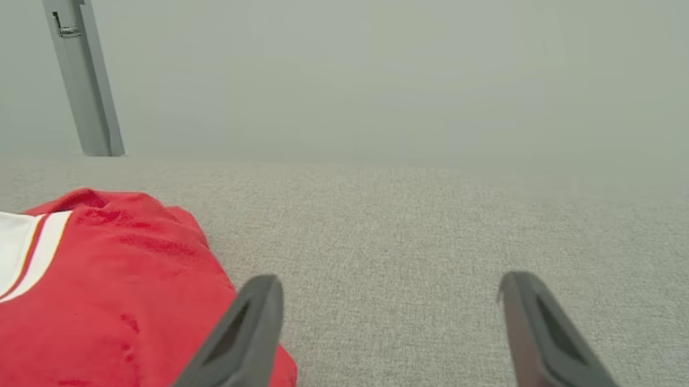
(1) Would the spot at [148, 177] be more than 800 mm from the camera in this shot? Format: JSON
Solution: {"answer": false}
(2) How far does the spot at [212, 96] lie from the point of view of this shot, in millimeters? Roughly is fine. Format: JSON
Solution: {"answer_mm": 823}
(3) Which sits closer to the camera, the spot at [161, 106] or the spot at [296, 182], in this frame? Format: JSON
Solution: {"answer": "spot at [296, 182]"}
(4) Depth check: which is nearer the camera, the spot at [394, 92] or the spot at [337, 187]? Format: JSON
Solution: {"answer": "spot at [337, 187]"}
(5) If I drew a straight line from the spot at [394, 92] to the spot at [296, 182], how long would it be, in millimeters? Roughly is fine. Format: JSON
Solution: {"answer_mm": 354}
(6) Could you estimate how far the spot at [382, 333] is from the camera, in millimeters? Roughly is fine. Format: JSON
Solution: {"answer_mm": 284}
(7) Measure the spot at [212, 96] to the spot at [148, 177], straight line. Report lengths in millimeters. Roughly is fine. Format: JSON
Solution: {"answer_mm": 365}
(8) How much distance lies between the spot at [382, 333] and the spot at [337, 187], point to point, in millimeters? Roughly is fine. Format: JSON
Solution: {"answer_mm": 187}
